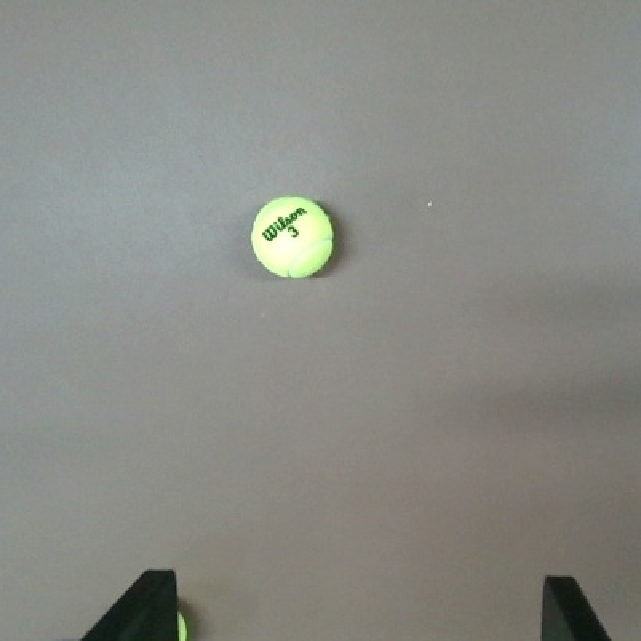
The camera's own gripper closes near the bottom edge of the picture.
Vertical gripper aim correction toward the ball at (x=293, y=234) (wrist cam): Up
tool tip to the ball at (x=293, y=234) along axis: 14.2 inches
the ball at (x=293, y=234) left or right of hand: Left
